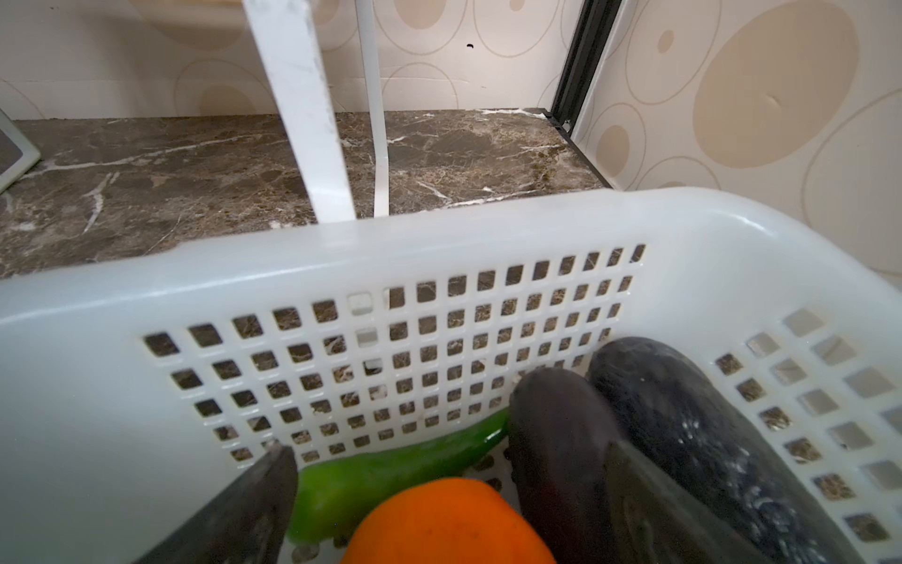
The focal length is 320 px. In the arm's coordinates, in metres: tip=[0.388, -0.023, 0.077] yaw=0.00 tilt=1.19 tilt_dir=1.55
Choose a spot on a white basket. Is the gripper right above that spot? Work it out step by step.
White basket: pixel (439, 254)
Spot straight below the gripper: (445, 468)
Error right in the image ≈ -0.005 m
Error up in the image ≈ 0.044 m
Image right, in the arm's axes = (cos(yaw), sin(yaw)) = (cos(0.00), sin(0.00)) = (1.000, 0.000)
Image up, in the arm's axes = (-sin(yaw), cos(yaw)) = (0.000, 1.000)
Move = error right × image right + error up × image up = -0.005 × (1.000, 0.000) + 0.044 × (0.000, 1.000) = (-0.005, 0.044) m
New position = tip + move = (0.388, -0.023) + (-0.005, 0.044) = (0.383, 0.021) m
Length of the move = √((-0.005)² + 0.044²) = 0.044 m
Lined up (within 0.02 m)? 0.044 ≥ 0.02, so no
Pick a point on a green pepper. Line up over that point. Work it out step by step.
Green pepper: pixel (390, 464)
Spot straight below the gripper: (445, 468)
Error right in the image ≈ -0.020 m
Error up in the image ≈ 0.008 m
Image right, in the arm's axes = (cos(yaw), sin(yaw)) = (cos(0.00), sin(0.00)) = (1.000, 0.000)
Image up, in the arm's axes = (-sin(yaw), cos(yaw)) = (0.000, 1.000)
Move = error right × image right + error up × image up = -0.020 × (1.000, 0.000) + 0.008 × (0.000, 1.000) = (-0.020, 0.008) m
New position = tip + move = (0.388, -0.023) + (-0.020, 0.008) = (0.368, -0.015) m
Length of the move = √((-0.020)² + 0.008²) = 0.022 m
Lined up already (within 0.02 m)? 0.022 ≥ 0.02, so no
